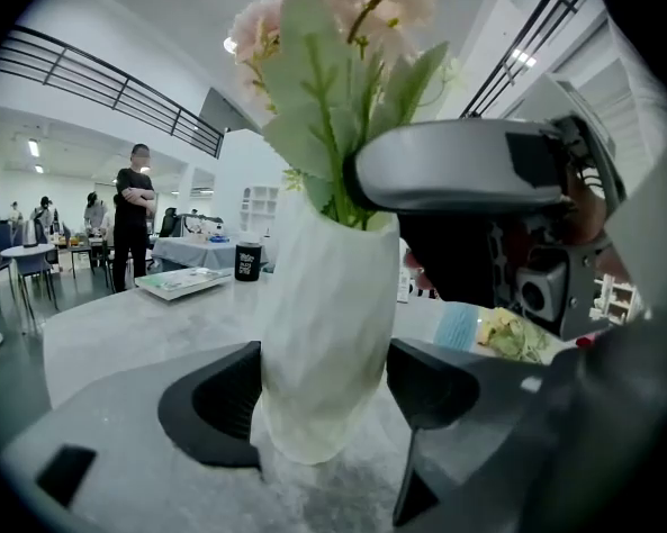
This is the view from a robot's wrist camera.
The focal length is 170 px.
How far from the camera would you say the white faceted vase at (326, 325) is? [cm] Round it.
Approx. 5 centimetres

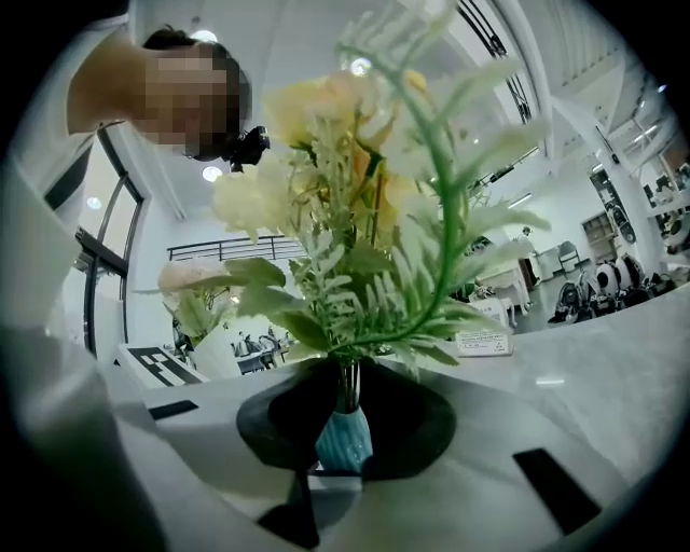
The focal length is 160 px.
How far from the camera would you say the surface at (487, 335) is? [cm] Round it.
Approx. 27 centimetres

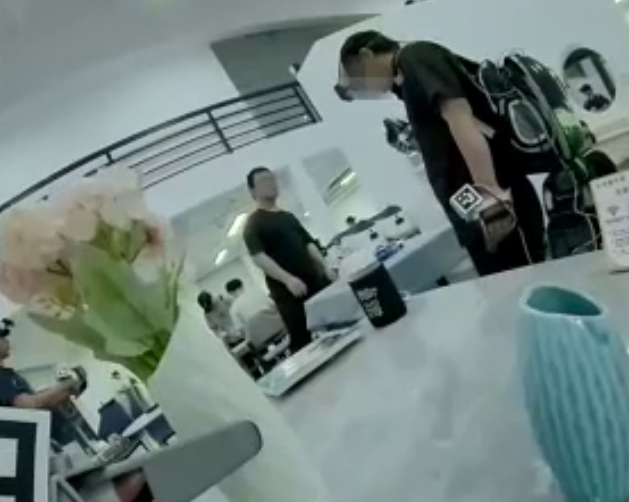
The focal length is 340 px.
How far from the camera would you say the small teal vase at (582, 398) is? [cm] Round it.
Approx. 11 centimetres

